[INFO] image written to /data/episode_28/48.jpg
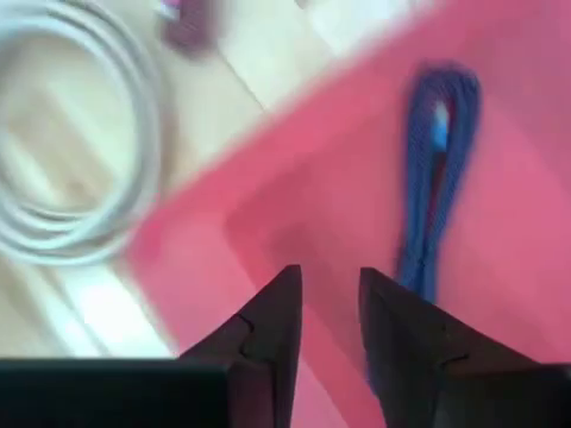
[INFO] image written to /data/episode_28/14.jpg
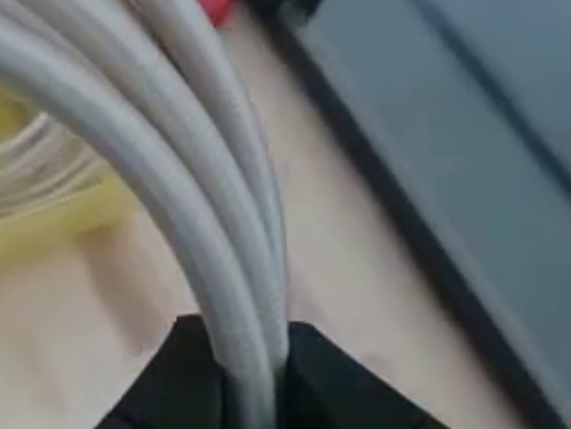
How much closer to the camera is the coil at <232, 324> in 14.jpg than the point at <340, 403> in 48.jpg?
124 millimetres.
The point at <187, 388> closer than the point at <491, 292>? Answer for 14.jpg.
Yes.
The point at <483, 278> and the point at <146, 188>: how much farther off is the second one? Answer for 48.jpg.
~35 millimetres.
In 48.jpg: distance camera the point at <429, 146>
~179 millimetres.
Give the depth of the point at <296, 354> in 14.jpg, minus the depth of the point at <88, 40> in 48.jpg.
-118 millimetres.
